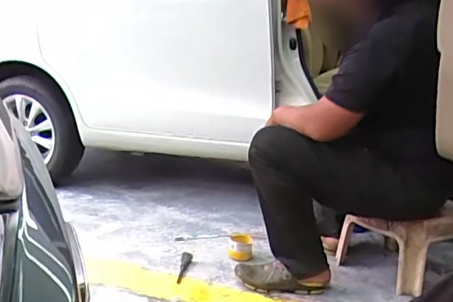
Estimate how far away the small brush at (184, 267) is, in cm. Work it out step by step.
Edges: (185, 251), (178, 284)
Physical span parallel to the image plane ≈ 11.4 cm
Span in the image = √((185 - 178)² + (284 - 251)²) = 34 px
Focal length ≈ 480 px
Depth = focal length × physical span / span in the image = 480 × 11.4 / 34 = 160.9 cm
